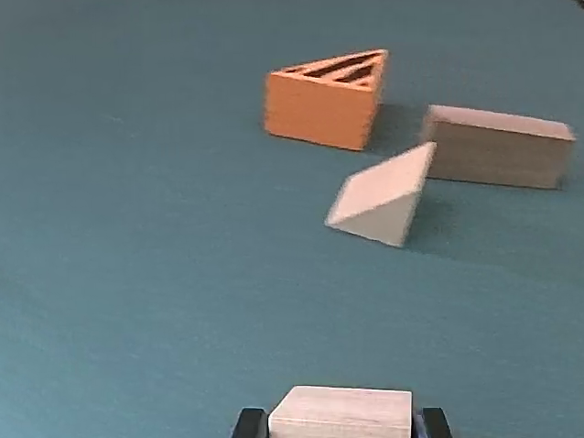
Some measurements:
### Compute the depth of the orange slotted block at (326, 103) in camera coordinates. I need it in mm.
215 mm.

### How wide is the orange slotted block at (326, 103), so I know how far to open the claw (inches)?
1.8 in, roughly.

